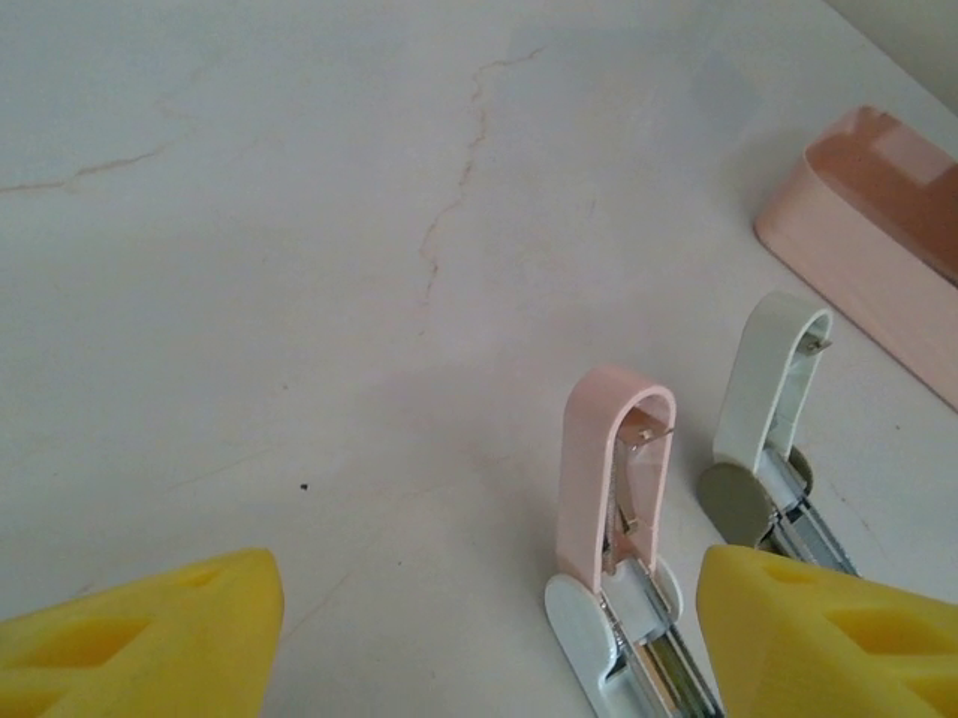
- Is the fingertip distance to the pink tray at (846, 216) shorter than 0.2 meters?
A. No
B. Yes
- A. No
- Is the fingertip distance to the pink stapler at (614, 597) shorter than 0.03 meters?
A. No
B. Yes
- A. No
